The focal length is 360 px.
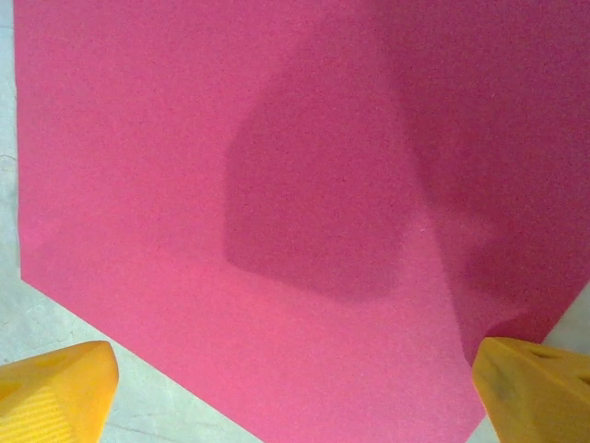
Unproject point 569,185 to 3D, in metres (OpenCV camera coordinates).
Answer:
(0.058, -0.008, 0.075)

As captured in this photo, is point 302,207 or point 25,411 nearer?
point 25,411

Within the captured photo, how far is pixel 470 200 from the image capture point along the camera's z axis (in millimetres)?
83

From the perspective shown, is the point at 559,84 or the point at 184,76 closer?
the point at 559,84

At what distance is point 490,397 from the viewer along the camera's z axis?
0.088 m

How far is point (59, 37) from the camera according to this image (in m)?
0.123

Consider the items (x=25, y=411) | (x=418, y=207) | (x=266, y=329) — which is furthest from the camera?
(x=266, y=329)

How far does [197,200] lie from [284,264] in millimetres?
35

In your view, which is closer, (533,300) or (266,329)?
(533,300)

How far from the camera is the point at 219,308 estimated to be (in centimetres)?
12.6

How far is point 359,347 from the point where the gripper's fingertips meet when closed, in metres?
0.024

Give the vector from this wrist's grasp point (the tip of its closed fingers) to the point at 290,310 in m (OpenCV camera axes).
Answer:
(-0.001, -0.008, 0.020)

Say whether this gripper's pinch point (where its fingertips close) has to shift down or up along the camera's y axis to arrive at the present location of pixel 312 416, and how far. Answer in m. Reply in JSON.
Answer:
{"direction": "down", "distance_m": 0.031}

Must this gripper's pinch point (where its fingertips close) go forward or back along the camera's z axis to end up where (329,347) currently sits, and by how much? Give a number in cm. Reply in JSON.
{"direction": "forward", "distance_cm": 1.8}

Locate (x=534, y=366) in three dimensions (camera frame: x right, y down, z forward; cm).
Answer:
(4.9, 2.9, 7.3)

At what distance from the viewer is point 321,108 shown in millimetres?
91

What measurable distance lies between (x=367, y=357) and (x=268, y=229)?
48 mm

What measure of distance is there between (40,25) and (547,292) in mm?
174

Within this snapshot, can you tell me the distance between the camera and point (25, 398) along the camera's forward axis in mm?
65

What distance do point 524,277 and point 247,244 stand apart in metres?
0.074

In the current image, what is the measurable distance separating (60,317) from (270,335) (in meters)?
0.117

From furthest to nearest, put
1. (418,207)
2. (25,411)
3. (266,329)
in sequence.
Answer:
1. (266,329)
2. (418,207)
3. (25,411)

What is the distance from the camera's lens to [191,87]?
106mm

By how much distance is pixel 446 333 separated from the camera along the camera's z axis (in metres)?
0.095

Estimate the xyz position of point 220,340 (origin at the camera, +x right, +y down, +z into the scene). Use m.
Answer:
(-0.025, 0.042, 0.130)

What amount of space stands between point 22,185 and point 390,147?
15.6 centimetres

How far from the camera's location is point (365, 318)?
103 mm
